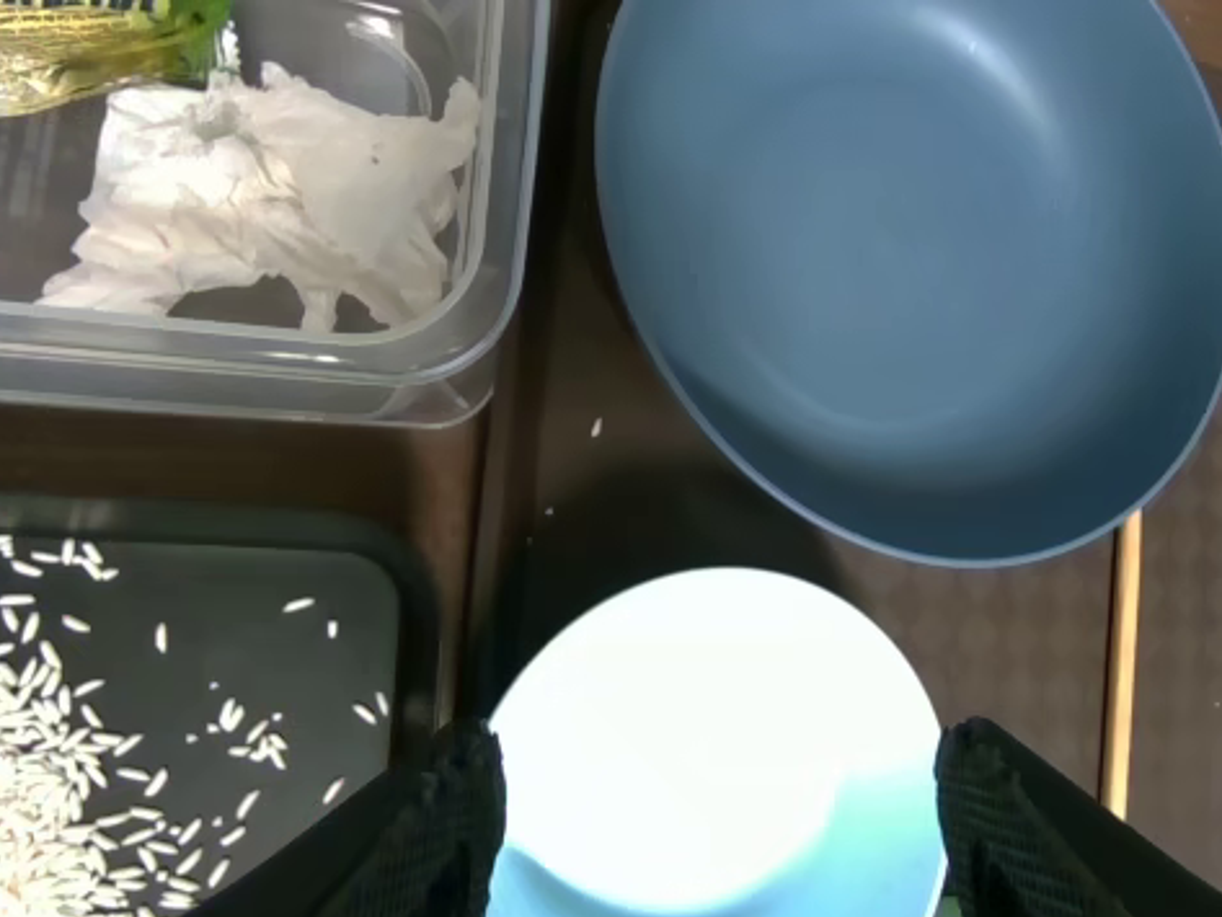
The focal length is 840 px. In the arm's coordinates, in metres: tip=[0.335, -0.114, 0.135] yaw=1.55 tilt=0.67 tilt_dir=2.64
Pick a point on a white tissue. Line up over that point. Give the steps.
White tissue: pixel (264, 182)
Going straight down, the gripper lands at: (559, 667)
Offset right in the image ≈ -0.066 m
Offset up in the image ≈ 0.103 m
Image right, in the arm's axes = (cos(yaw), sin(yaw)) = (cos(1.55), sin(1.55)) = (0.021, 1.000)
Image up, in the arm's axes = (-sin(yaw), cos(yaw)) = (-1.000, 0.021)
Move = offset right × image right + offset up × image up = -0.066 × (0.021, 1.000) + 0.103 × (-1.000, 0.021) = (-0.104, -0.064) m
Goal = tip + move = (0.335, -0.114) + (-0.104, -0.064) = (0.231, -0.178) m
Distance to move = √((-0.104)² + (-0.064)²) = 0.122 m
Lined up already (within 0.02 m)? 0.122 ≥ 0.02, so no
